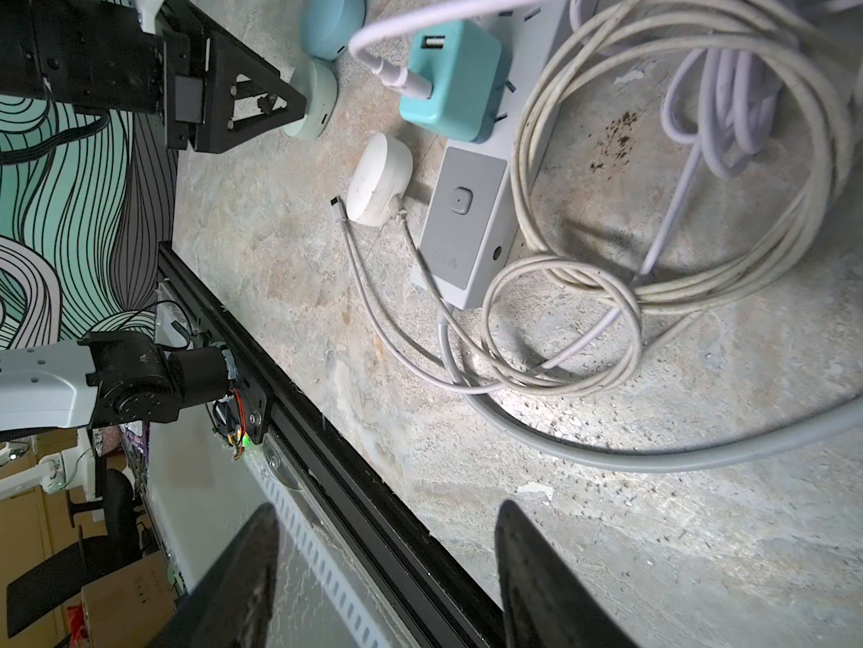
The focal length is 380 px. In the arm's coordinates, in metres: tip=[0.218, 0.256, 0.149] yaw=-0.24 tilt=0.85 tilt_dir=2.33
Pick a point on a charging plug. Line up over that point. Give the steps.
Charging plug: pixel (457, 54)
Where the gripper would land: (571, 401)
Gap right in the picture ~ -0.027 m
Gap up in the picture ~ 0.145 m
Picture right, in the arm's axes = (cos(yaw), sin(yaw)) = (cos(-0.24), sin(-0.24)) = (0.971, -0.238)
Picture up, in the arm's axes = (-sin(yaw), cos(yaw)) = (0.238, 0.971)
Move = gap right * picture right + gap up * picture up = -0.027 * (0.971, -0.238) + 0.145 * (0.238, 0.971) = (0.008, 0.147) m
Goal = tip + move = (0.218, 0.256) + (0.008, 0.147) = (0.226, 0.403) m
Length of the move = sqrt(0.008**2 + 0.147**2) = 0.147 m
Lined up before the move (within 0.02 m)? 0.147 >= 0.02, so no
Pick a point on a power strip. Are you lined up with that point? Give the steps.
Power strip: pixel (468, 235)
Where the gripper would land: (571, 401)
Gap right in the picture ~ -0.047 m
Gap up in the picture ~ 0.081 m
Picture right, in the arm's axes = (cos(yaw), sin(yaw)) = (cos(-0.24), sin(-0.24)) = (0.971, -0.238)
Picture up, in the arm's axes = (-sin(yaw), cos(yaw)) = (0.238, 0.971)
Move = gap right * picture right + gap up * picture up = -0.047 * (0.971, -0.238) + 0.081 * (0.238, 0.971) = (-0.026, 0.090) m
Goal = tip + move = (0.218, 0.256) + (-0.026, 0.090) = (0.192, 0.346) m
Length of the move = sqrt((-0.026)**2 + 0.090**2) = 0.094 m
Lined up (within 0.02 m)? 0.094 >= 0.02, so no
